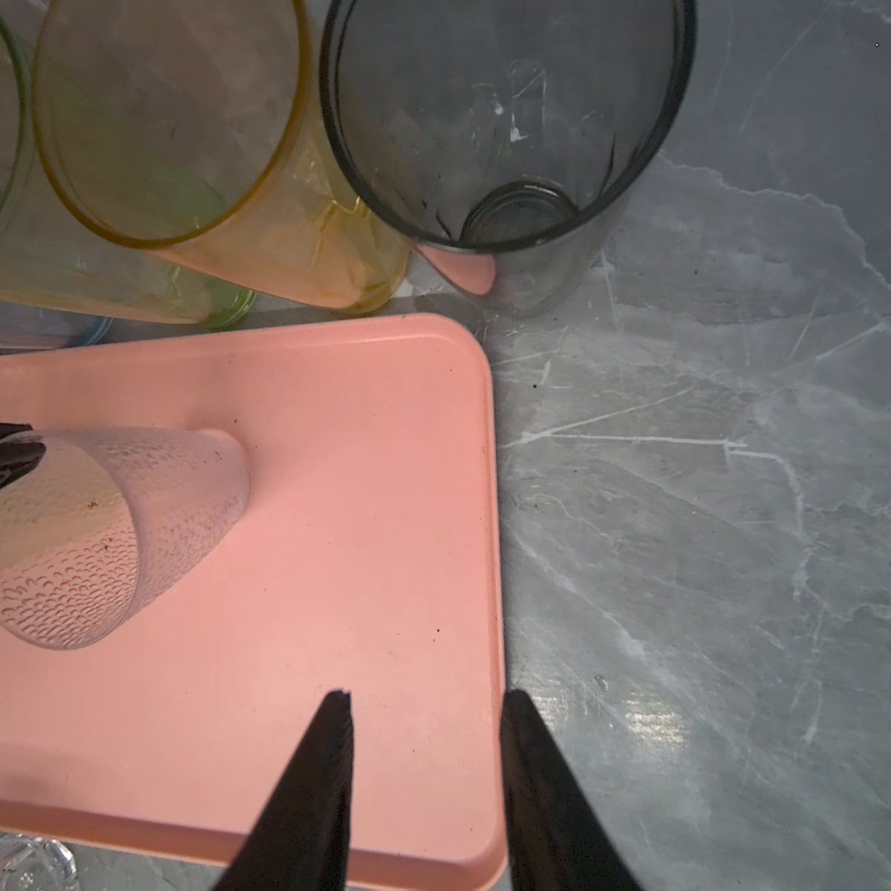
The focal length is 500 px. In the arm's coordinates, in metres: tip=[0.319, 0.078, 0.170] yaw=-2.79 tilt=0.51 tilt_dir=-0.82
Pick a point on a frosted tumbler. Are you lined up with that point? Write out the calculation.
Frosted tumbler: pixel (97, 530)
Spot straight below the gripper: (507, 547)
Error right in the image ≈ -0.142 m
Error up in the image ≈ 0.018 m
Image right, in the arm's axes = (cos(yaw), sin(yaw)) = (cos(-2.79), sin(-2.79)) = (-0.939, -0.344)
Image up, in the arm's axes = (-sin(yaw), cos(yaw)) = (0.344, -0.939)
Move = error right × image right + error up × image up = -0.142 × (-0.939, -0.344) + 0.018 × (0.344, -0.939) = (0.140, 0.032) m
New position = tip + move = (0.319, 0.078) + (0.140, 0.032) = (0.459, 0.110) m
Length of the move = √(0.140² + 0.032²) = 0.144 m
Lined up (within 0.02 m)? 0.144 ≥ 0.02, so no
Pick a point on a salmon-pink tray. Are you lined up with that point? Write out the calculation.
Salmon-pink tray: pixel (127, 744)
Spot straight below the gripper: (507, 547)
Error right in the image ≈ -0.224 m
Error up in the image ≈ -0.121 m
Image right, in the arm's axes = (cos(yaw), sin(yaw)) = (cos(-2.79), sin(-2.79)) = (-0.939, -0.344)
Image up, in the arm's axes = (-sin(yaw), cos(yaw)) = (0.344, -0.939)
Move = error right × image right + error up × image up = -0.224 × (-0.939, -0.344) + (-0.121) × (0.344, -0.939) = (0.169, 0.191) m
New position = tip + move = (0.319, 0.078) + (0.169, 0.191) = (0.488, 0.269) m
Length of the move = √(0.169² + 0.191²) = 0.255 m
Lined up (within 0.02 m)? 0.255 ≥ 0.02, so no
